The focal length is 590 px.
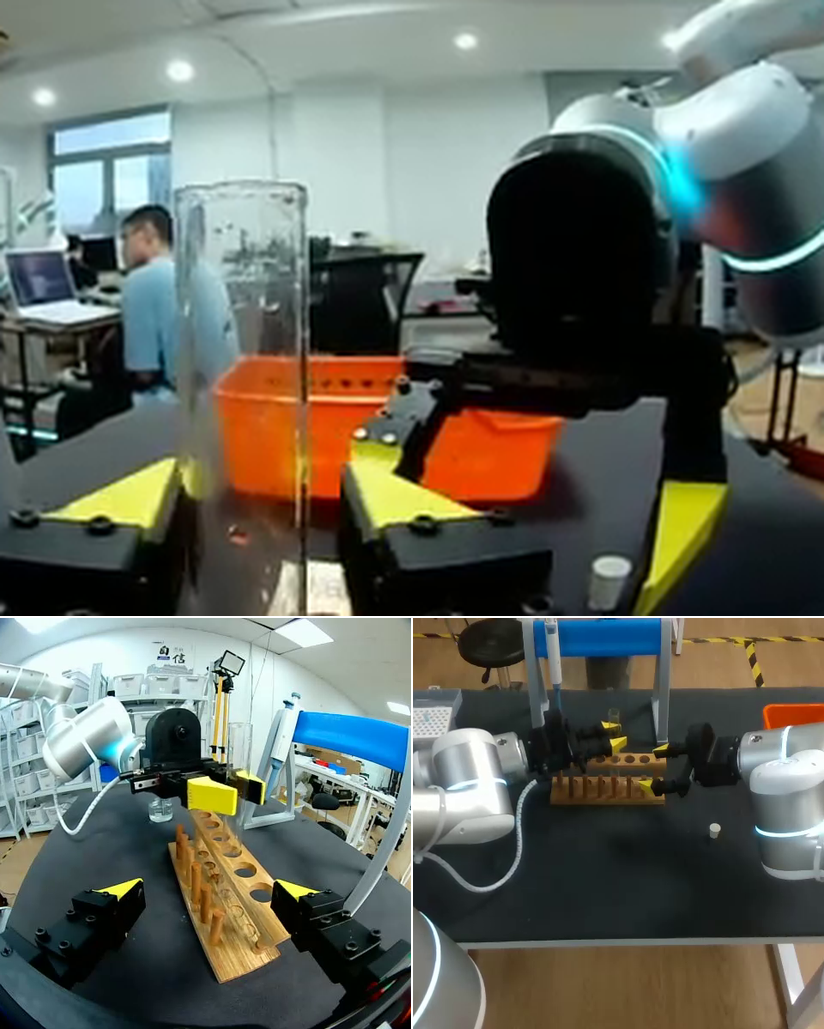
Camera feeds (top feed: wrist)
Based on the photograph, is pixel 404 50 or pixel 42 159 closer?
pixel 404 50

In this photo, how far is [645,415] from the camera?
0.647 metres

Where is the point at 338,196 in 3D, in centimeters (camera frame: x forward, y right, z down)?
(509.6, -63.5, -97.2)

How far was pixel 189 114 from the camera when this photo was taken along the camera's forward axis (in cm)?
507.6

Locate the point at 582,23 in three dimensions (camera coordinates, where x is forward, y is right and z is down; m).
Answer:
(3.947, 1.393, -2.050)

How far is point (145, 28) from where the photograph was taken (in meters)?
3.473

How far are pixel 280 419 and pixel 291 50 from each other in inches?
182.50

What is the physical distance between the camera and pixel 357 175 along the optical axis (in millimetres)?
5083

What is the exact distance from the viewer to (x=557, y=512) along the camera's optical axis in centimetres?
42.2

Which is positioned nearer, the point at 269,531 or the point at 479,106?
the point at 269,531

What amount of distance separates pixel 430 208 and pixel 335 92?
53.10 inches

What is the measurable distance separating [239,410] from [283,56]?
4.715m

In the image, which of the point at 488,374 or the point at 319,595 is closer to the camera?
the point at 319,595

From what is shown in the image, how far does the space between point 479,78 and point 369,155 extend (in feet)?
4.138

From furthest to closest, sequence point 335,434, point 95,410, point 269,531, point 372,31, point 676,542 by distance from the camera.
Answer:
point 372,31, point 95,410, point 335,434, point 676,542, point 269,531

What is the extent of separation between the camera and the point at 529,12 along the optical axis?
12.209 feet

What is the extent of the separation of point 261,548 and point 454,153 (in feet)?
17.110

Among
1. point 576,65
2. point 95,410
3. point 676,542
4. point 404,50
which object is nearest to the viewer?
point 676,542

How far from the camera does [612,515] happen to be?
409 mm

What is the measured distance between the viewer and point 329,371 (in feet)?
1.870

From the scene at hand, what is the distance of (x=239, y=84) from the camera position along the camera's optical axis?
4.816 m

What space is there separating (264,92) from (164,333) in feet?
13.703

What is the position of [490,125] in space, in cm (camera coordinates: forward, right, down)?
(509.1, 75.6, -159.8)
